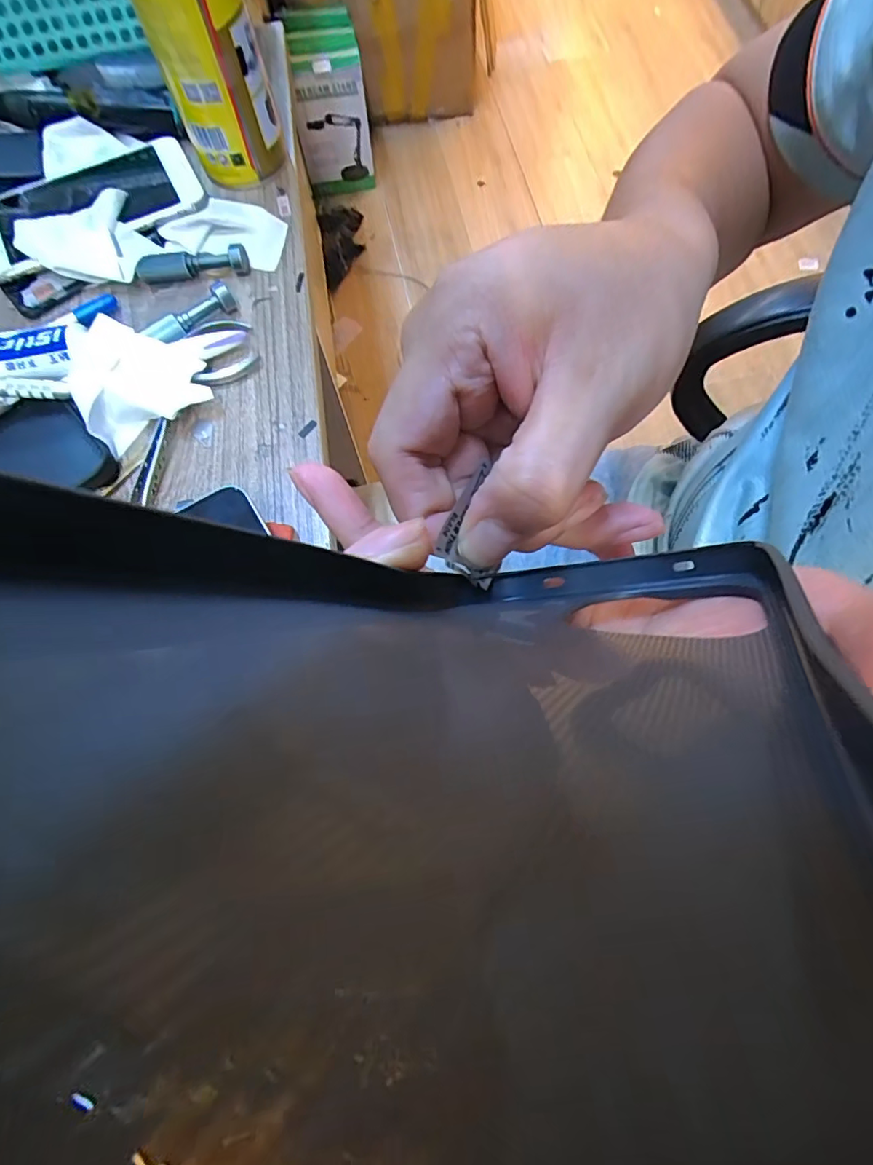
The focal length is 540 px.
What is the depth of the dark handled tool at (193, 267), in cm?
36.5
